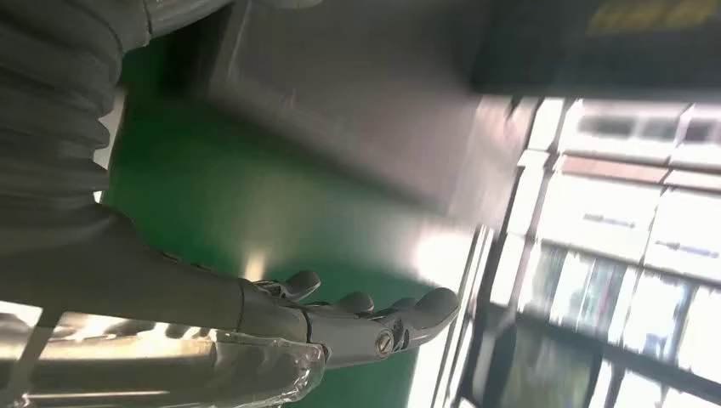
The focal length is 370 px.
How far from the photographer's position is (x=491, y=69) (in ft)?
1.21
